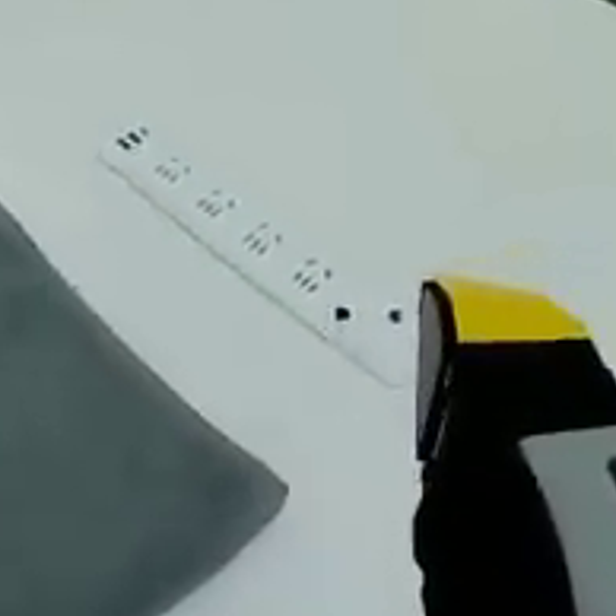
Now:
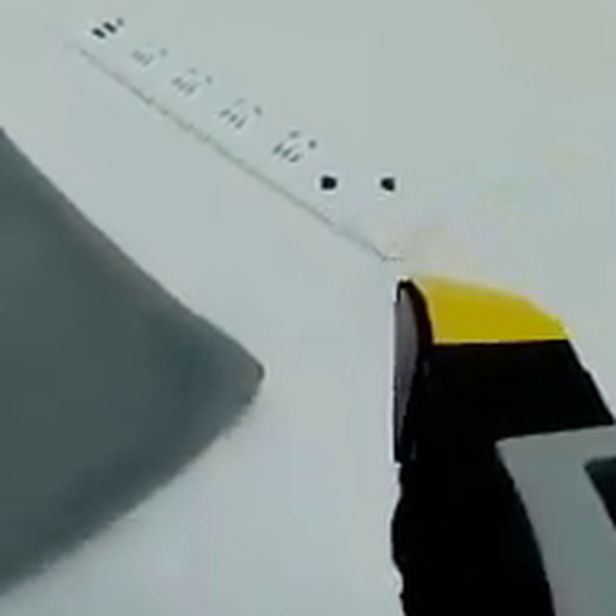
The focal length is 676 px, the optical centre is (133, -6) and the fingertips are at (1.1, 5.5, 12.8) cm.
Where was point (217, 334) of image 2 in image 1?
[243, 454]
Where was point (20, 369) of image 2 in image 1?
[62, 483]
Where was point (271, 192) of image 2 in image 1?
[292, 321]
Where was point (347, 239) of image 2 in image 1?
[360, 370]
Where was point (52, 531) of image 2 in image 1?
out of view
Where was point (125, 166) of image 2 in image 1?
[155, 289]
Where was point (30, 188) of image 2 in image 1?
[62, 305]
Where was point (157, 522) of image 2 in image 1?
out of view
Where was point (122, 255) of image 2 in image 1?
[155, 378]
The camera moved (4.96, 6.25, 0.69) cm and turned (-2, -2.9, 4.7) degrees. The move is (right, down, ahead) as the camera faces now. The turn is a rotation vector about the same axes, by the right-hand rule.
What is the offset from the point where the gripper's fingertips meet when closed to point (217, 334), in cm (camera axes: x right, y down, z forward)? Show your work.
Same point in image 1: (243, 454)
Lens distortion: too large to triangulate
Depth by eye ≈ 27.2 cm
Right of the camera ≈ 3.8 cm
Down from the camera ≈ 15.2 cm
Offset = (right, down, depth) − fingertips = (3.8, 15.2, 27.2) − (1.1, 5.5, 12.8) = (2.7, 9.7, 14.4) cm
Between the fingers? no
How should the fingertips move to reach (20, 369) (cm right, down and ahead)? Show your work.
Same point in image 1: (62, 483)
Lens distortion: too large to triangulate
Depth by eye ≈ 26.0 cm
Right of the camera ≈ -4.9 cm
Down from the camera ≈ 16.5 cm
Offset = (right, down, depth) − fingertips = (-4.9, 16.5, 26.0) − (1.1, 5.5, 12.8) = (-6.0, 11.0, 13.2) cm
Between the fingers? no
